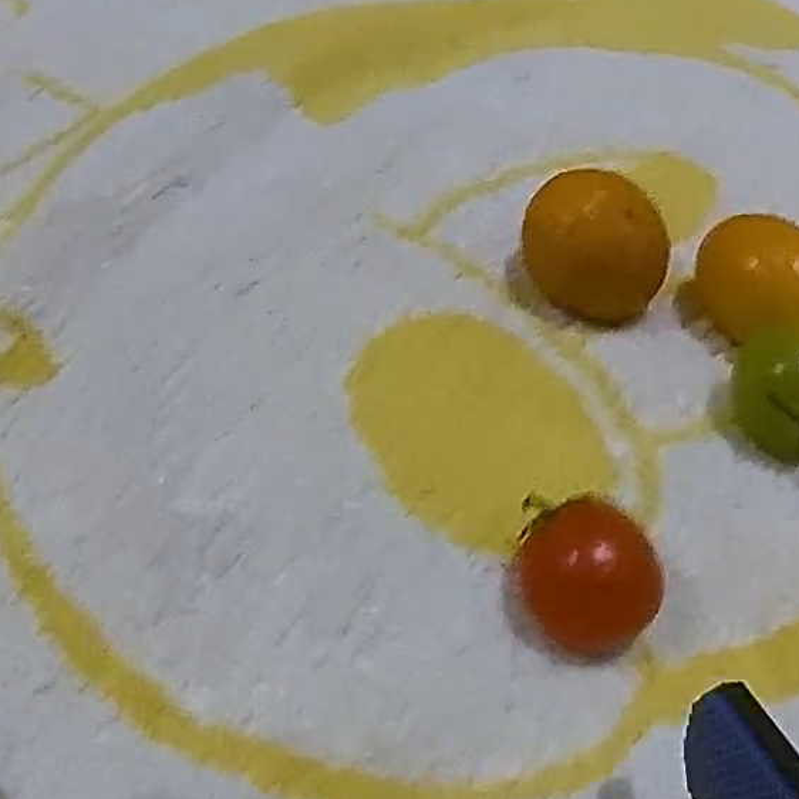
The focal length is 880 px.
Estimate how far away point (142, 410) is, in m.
0.20
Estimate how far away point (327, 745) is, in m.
0.14
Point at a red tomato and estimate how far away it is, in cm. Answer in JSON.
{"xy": [590, 576], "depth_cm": 14.4}
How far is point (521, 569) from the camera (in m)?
0.15
